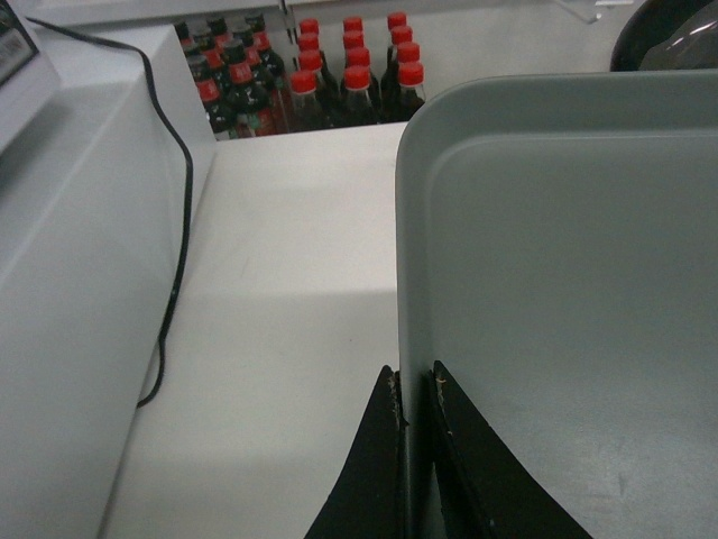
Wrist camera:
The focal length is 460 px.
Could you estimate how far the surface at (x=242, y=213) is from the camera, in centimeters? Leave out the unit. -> 40.6
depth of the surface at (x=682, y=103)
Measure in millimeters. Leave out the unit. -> 136
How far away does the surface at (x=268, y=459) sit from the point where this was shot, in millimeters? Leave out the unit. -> 263
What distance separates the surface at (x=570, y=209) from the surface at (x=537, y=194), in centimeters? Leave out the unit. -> 1.0
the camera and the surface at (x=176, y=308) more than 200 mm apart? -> Yes.
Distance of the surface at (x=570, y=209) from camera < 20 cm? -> Yes.
